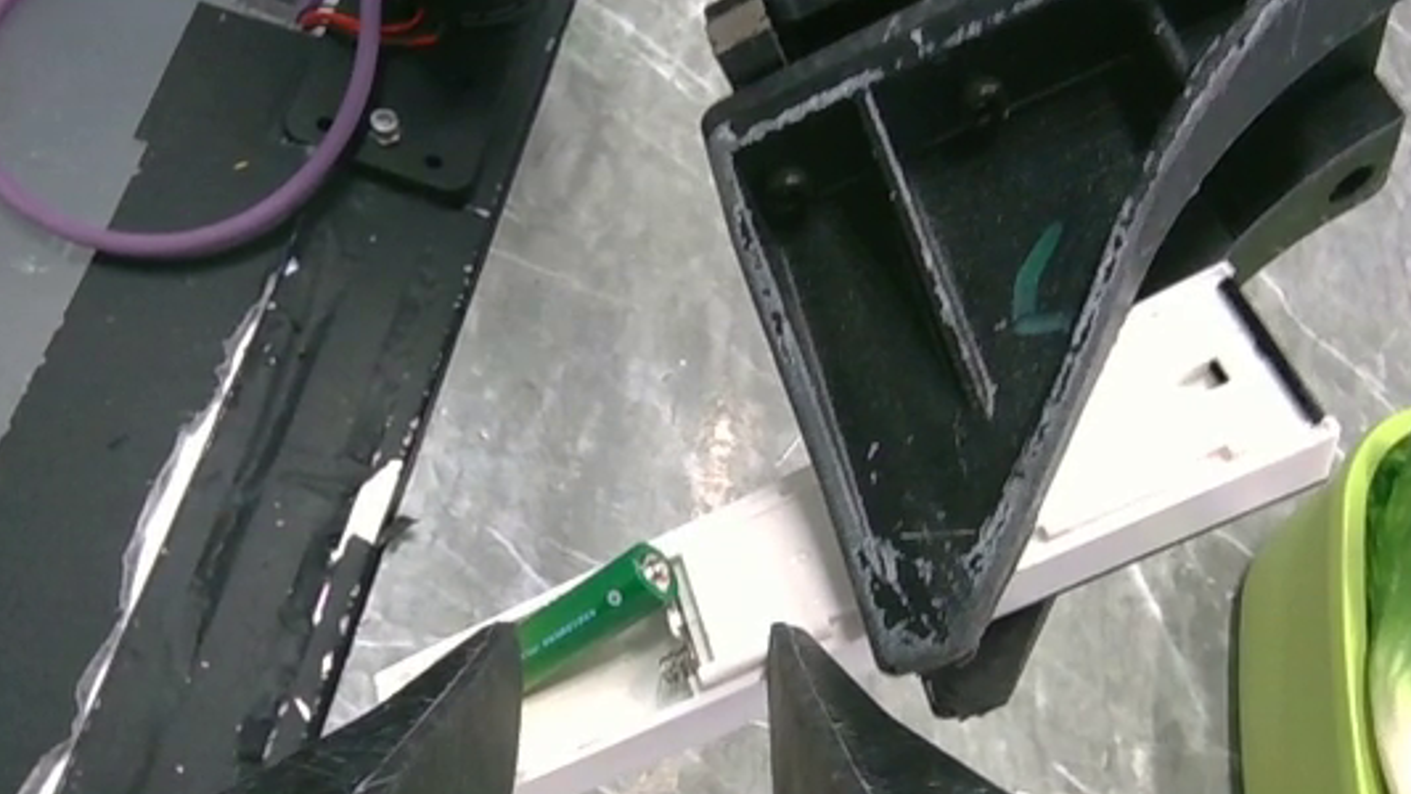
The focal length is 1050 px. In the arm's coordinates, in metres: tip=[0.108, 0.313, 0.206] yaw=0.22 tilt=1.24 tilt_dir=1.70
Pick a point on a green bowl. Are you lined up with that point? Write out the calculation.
Green bowl: pixel (1306, 731)
Going straight down, the gripper lands at: (618, 677)
Offset right in the image ≈ 0.259 m
Offset up in the image ≈ 0.023 m, ignoring height (the point only appears below the landing spot because of the viewpoint)
Image right, in the arm's axes = (cos(yaw), sin(yaw)) = (cos(0.22), sin(0.22)) = (0.976, 0.218)
Image up, in the arm's axes = (-sin(yaw), cos(yaw)) = (-0.218, 0.976)
Move = offset right × image right + offset up × image up = 0.259 × (0.976, 0.218) + 0.023 × (-0.218, 0.976) = (0.248, 0.079) m
New position = tip + move = (0.108, 0.313) + (0.248, 0.079) = (0.356, 0.392) m
Length of the move = √(0.248² + 0.079²) = 0.260 m
Lined up (within 0.02 m)? 0.260 ≥ 0.02, so no
